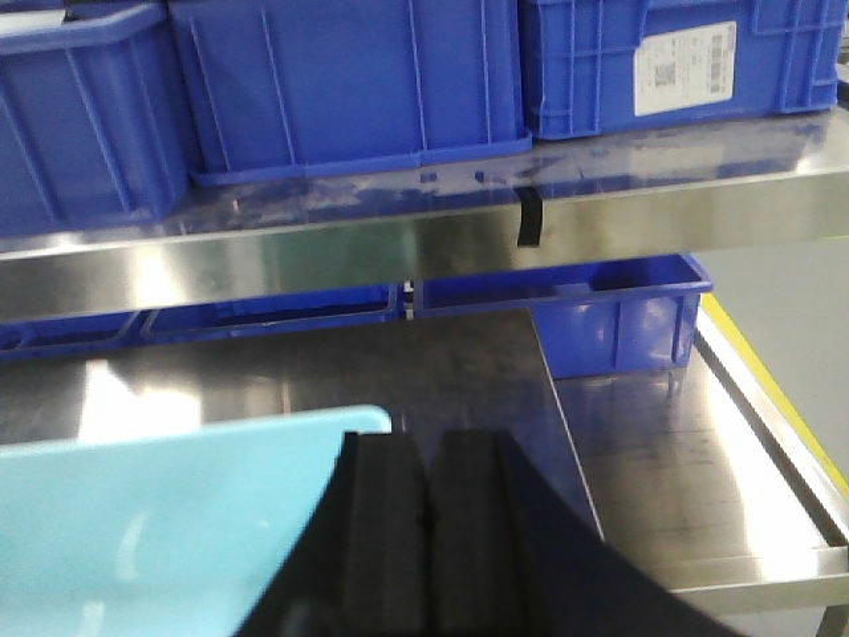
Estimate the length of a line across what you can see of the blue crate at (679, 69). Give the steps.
Physical span: about 31.5 cm
Opposite edges: (523, 69), (835, 69)
Apparent span = 835 - 523 = 312 px
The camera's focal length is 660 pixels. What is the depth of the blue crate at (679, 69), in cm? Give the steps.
Distance = focal length * physical span / apparent span = 660 * 31.5 / 312 = 66.6 cm
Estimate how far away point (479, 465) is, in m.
0.10
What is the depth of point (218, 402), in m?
0.51
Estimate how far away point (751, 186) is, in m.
0.52
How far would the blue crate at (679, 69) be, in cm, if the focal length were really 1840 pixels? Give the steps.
Distance = focal length * physical span / apparent span = 1840 * 31.5 / 312 = 185.8 cm
